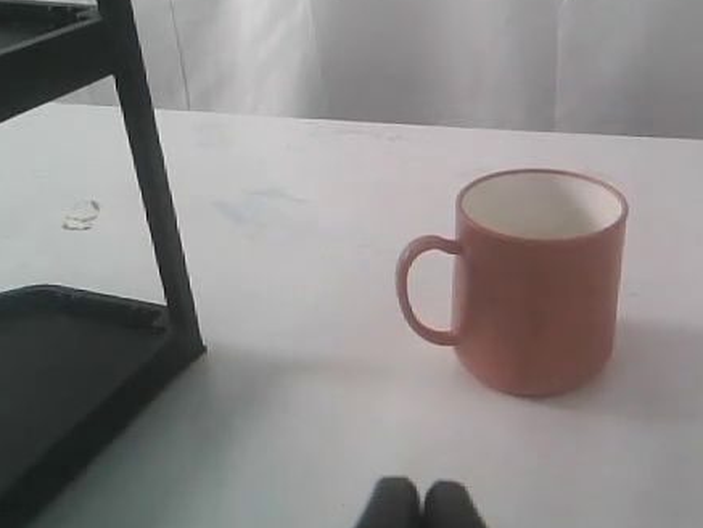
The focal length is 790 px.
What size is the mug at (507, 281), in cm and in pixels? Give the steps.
Physical size ~ 11.6 cm
Opposite edges: (495, 389), (520, 170)
Size in the image = sqrt((520 - 495)**2 + (389 - 170)**2) = 220 px
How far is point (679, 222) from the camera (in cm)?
57.0
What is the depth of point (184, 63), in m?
0.886
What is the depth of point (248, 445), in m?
0.379
